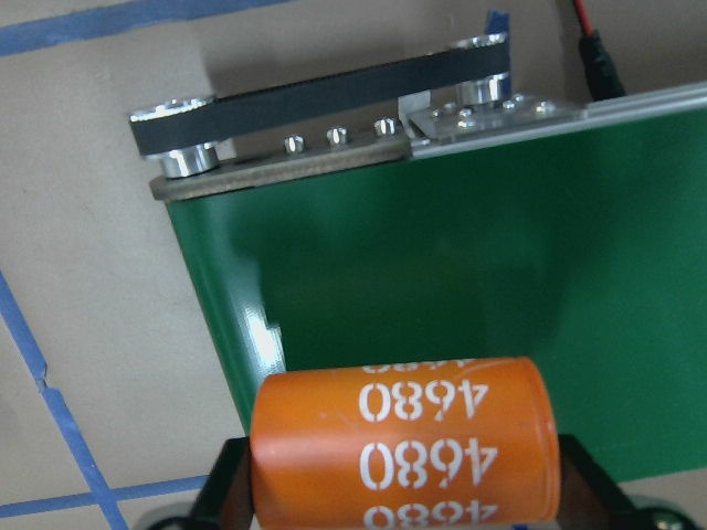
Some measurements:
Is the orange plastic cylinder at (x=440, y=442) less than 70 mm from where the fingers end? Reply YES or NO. YES
